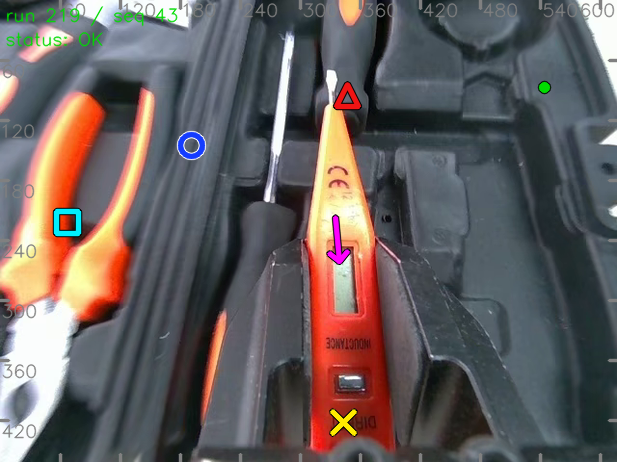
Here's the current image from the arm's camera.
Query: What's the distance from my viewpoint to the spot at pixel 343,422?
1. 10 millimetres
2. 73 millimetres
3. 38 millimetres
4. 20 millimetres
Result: 2. 73 millimetres
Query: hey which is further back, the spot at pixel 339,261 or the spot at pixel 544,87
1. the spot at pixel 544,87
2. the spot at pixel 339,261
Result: 1. the spot at pixel 544,87
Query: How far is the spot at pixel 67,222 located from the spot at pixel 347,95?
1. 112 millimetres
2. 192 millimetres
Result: 1. 112 millimetres
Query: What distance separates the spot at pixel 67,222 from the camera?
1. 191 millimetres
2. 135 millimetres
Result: 2. 135 millimetres
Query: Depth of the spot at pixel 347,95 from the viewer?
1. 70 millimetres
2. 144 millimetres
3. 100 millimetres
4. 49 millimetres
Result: 2. 144 millimetres
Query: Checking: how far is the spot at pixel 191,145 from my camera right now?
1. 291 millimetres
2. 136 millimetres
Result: 2. 136 millimetres
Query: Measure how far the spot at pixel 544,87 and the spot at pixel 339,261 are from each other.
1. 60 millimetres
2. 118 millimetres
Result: 2. 118 millimetres
